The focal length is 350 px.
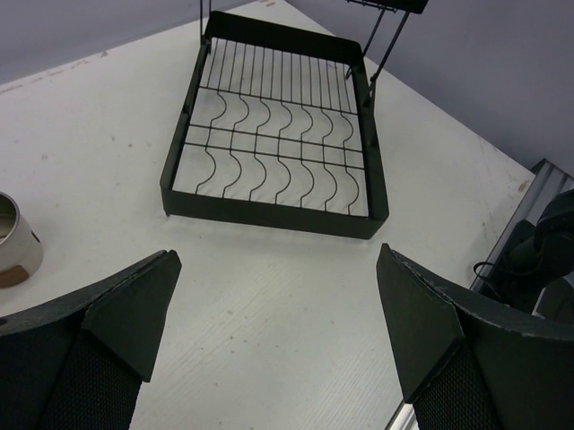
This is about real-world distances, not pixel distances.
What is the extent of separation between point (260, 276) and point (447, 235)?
30.3cm

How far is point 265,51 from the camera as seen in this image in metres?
0.672

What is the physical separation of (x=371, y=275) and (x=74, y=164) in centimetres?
42.9

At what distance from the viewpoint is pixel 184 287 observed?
0.413 metres

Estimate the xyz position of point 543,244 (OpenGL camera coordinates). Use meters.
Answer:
(0.313, -0.033, -0.430)

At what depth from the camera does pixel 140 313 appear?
0.111 m

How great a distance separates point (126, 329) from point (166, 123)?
0.497 metres

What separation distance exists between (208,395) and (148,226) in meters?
0.216

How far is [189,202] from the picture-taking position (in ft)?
1.345

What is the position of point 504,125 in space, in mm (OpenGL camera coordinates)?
(431, 187, -704)

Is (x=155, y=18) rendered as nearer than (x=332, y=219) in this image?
No

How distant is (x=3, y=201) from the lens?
1.141 ft

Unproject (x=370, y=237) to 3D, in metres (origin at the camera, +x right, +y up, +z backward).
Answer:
(0.108, -0.028, -0.483)

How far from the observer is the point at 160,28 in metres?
0.689

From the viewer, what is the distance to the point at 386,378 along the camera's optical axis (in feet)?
1.330

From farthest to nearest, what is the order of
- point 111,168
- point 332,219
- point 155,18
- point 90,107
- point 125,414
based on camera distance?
point 155,18 → point 90,107 → point 111,168 → point 332,219 → point 125,414

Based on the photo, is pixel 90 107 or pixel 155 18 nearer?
pixel 90 107

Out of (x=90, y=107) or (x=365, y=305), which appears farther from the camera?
(x=90, y=107)

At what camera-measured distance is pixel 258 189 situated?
0.494 metres

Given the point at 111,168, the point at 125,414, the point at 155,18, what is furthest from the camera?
the point at 155,18

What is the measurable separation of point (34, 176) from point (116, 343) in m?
0.461

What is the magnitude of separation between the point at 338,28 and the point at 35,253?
0.770 m

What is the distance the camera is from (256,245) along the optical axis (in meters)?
0.462
